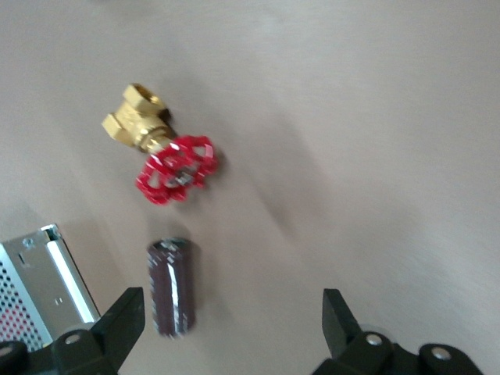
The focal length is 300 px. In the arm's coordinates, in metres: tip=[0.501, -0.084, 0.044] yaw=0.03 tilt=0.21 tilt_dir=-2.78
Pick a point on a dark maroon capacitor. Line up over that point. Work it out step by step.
Dark maroon capacitor: pixel (173, 288)
Going straight down, the gripper lands at: (251, 268)
Error right in the image ≈ -0.050 m
Error up in the image ≈ -0.009 m
Image right, in the arm's axes = (cos(yaw), sin(yaw)) = (cos(0.03), sin(0.03)) = (1.000, 0.030)
Image up, in the arm's axes = (-sin(yaw), cos(yaw)) = (-0.030, 1.000)
Move = error right × image right + error up × image up = -0.050 × (1.000, 0.030) + (-0.009) × (-0.030, 1.000) = (-0.050, -0.010) m
Goal = tip + move = (0.501, -0.084) + (-0.050, -0.010) = (0.451, -0.094) m
Length of the move = √((-0.050)² + (-0.010)²) = 0.051 m
Lined up to begin with (within 0.02 m)? 0.051 ≥ 0.02, so no
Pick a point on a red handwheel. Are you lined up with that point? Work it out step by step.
Red handwheel: pixel (168, 160)
Going straight down, the gripper lands at: (251, 268)
Error right in the image ≈ -0.036 m
Error up in the image ≈ 0.078 m
Image right, in the arm's axes = (cos(yaw), sin(yaw)) = (cos(0.03), sin(0.03)) = (1.000, 0.030)
Image up, in the arm's axes = (-sin(yaw), cos(yaw)) = (-0.030, 1.000)
Move = error right × image right + error up × image up = -0.036 × (1.000, 0.030) + 0.078 × (-0.030, 1.000) = (-0.038, 0.077) m
Goal = tip + move = (0.501, -0.084) + (-0.038, 0.077) = (0.463, -0.007) m
Length of the move = √((-0.038)² + 0.077²) = 0.086 m
Lined up (within 0.02 m)? 0.086 ≥ 0.02, so no
